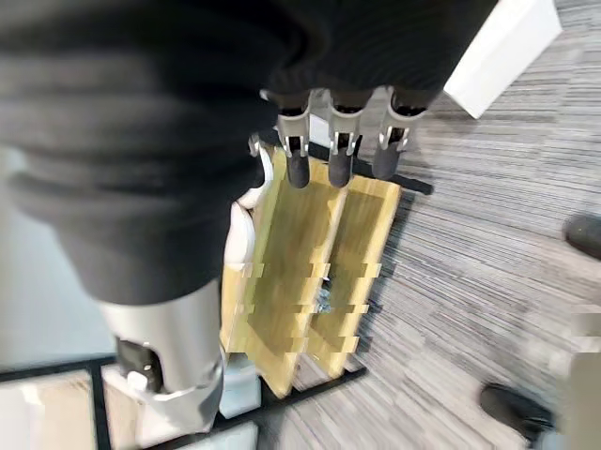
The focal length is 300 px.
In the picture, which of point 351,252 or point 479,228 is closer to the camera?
point 479,228

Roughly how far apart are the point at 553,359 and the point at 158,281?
728 millimetres

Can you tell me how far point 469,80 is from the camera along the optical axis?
56.4cm

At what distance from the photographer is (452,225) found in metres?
0.691

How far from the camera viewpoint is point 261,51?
51 mm

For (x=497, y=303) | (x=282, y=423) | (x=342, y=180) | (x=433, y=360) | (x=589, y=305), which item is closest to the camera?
(x=342, y=180)

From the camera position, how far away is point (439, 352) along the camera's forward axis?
68.9 cm

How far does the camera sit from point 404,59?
0.066 meters

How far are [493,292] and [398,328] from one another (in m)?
0.243

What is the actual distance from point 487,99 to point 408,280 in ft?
1.438

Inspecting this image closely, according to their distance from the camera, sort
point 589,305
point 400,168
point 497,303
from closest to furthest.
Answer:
point 589,305 < point 497,303 < point 400,168

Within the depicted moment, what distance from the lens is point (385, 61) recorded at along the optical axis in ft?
0.217

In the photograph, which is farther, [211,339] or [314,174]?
[314,174]

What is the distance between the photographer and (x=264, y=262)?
76.4 centimetres

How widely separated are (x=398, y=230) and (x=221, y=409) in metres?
0.726

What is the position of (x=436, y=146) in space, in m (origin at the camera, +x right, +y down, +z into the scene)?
(0.370, -0.230, 0.735)

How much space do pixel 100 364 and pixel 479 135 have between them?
0.967 metres

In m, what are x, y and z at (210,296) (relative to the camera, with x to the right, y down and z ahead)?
(-0.017, 0.013, 0.065)

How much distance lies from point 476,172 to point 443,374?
46.5 centimetres

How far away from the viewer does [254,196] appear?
45.5 cm

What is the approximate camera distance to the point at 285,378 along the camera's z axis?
678 millimetres

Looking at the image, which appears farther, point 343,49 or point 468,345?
point 468,345

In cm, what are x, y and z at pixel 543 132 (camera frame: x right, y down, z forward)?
(49.4, -20.6, 56.8)
